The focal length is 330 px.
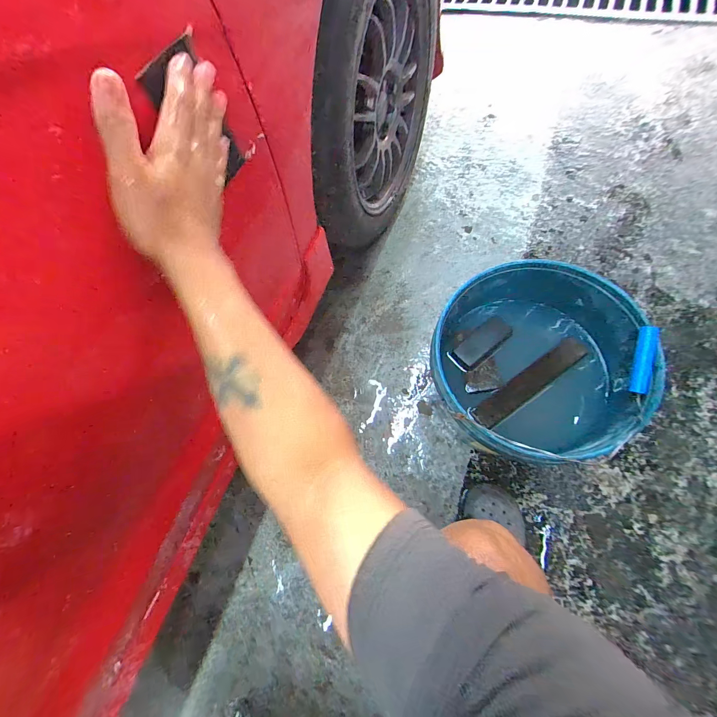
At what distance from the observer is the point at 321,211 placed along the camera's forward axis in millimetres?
642

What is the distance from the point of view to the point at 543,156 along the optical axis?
1.040 meters

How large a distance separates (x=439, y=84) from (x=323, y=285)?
37.91 inches

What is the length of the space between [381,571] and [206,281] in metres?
0.265

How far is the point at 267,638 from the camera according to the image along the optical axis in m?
0.705

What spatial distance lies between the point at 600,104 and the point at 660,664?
5.009 feet

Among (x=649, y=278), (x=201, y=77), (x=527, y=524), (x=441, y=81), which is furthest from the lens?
(x=441, y=81)

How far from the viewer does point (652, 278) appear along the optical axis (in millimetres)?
885

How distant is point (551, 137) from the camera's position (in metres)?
1.066

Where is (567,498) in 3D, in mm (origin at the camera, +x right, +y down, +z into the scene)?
(450, 302, 718)

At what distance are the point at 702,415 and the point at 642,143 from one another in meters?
0.861

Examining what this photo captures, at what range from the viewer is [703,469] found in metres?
0.708

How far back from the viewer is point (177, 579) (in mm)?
573

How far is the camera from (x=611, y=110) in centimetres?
109.9

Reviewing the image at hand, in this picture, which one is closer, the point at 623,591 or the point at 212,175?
the point at 212,175

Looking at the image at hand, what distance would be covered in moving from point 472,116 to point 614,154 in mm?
455

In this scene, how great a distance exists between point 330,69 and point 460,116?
0.806 metres

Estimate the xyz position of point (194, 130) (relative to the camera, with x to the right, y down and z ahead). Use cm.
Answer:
(-14.5, -20.2, 29.6)

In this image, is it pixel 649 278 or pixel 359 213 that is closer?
pixel 359 213

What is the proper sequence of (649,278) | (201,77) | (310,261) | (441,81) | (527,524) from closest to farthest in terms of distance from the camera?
(201,77)
(310,261)
(527,524)
(649,278)
(441,81)

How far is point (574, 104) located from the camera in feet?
3.703

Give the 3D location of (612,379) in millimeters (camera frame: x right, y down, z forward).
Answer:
(406, 33, 532)
